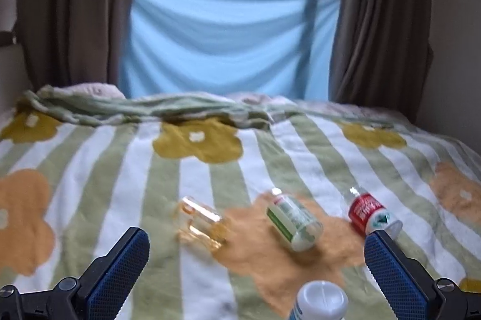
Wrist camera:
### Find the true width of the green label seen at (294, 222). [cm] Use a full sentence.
The real width of the green label seen at (294, 222) is roughly 5.8cm.

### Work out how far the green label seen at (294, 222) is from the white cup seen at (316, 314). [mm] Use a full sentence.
From the green label seen at (294, 222) to the white cup seen at (316, 314) it is 171mm.

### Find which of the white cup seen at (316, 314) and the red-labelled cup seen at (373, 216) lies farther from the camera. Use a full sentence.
Comparing the red-labelled cup seen at (373, 216) and the white cup seen at (316, 314), the more distant object is the red-labelled cup.

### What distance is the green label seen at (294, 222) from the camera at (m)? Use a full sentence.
The green label seen at (294, 222) is at a depth of 0.385m.

